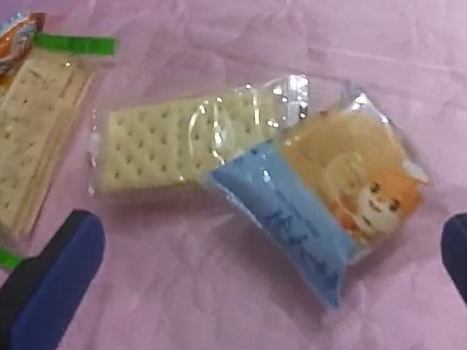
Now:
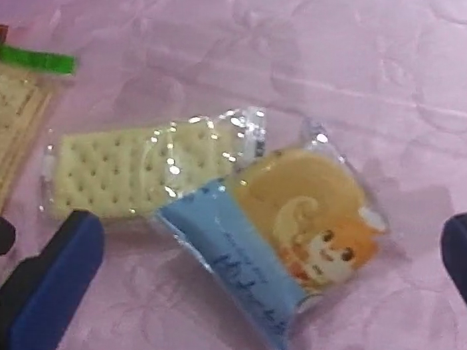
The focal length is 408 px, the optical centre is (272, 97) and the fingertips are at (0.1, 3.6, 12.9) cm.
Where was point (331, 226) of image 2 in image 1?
[377, 178]
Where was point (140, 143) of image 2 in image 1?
[186, 113]
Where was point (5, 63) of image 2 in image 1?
[44, 49]
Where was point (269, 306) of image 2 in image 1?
[321, 259]
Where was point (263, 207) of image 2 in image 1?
[311, 164]
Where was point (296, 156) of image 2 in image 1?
[340, 115]
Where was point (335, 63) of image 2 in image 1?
[369, 32]
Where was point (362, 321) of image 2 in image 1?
[409, 276]
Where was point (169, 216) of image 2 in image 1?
[220, 178]
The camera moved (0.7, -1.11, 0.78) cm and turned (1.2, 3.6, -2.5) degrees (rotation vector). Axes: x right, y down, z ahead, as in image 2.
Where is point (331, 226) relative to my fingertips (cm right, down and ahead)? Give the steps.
Match in image 1: (377, 178)
Lens distortion: small
Corrected for the turn = (377, 178) rotated by (-1.2, -3.6, 2.5) degrees = (347, 190)
Parallax in y = 190 − 226 = -36 px
Pixels from centre = 190 − 97 = 93 px
Depth = (focal length × move down − pixels from centre × move ahead) / parallax = (408 × (-1.11) − 93 × 0.78) / (-36) = (-452.88 − 72.54) / (-36) = -525.42 / (-36) = 14.6 cm
Right of the camera ≈ 2.2 cm
Down from the camera ≈ 4.8 cm
From the fingertips = (right, down, depth) − fingertips = (2.2, 4.8, 14.6) − (0.1, 3.6, 12.9) = (2.1, 1.2, 1.7) cm
If I closed now, would that point be between the fingertips? maybe
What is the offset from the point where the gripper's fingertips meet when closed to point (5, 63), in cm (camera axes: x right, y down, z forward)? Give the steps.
Match in image 1: (44, 49)
Lens distortion: too large to triangulate
Depth ≈ 20.5 cm
Right of the camera ≈ -15.9 cm
Down from the camera ≈ -2.0 cm
From the fingertips = (right, down, depth) − fingertips = (-15.9, -2.0, 20.5) − (0.1, 3.6, 12.9) = (-16.0, -5.6, 7.6) cm
If I closed now, would that point be between the fingertips? no
